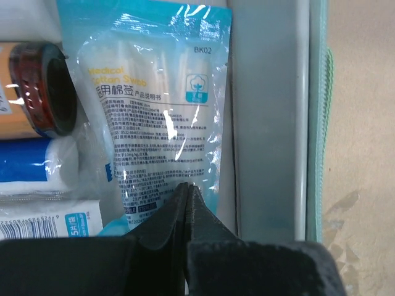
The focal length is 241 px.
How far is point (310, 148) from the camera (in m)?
0.092
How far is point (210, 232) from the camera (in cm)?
7.7
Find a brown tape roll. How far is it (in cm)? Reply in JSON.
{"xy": [46, 86], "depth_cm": 10.1}
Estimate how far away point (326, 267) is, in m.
0.031
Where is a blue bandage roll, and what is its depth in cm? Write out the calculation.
Position in the image: (31, 166)
Edges: (37, 138), (40, 192)
Apparent span = √((40 - 37)² + (192 - 138)²) = 54 px
Actual span ≈ 2.6 cm
Depth = focal length × actual span / apparent span = 241 × 2.6 / 54 = 11.6 cm
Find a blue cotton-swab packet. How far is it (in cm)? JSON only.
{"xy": [157, 105], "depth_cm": 13.4}
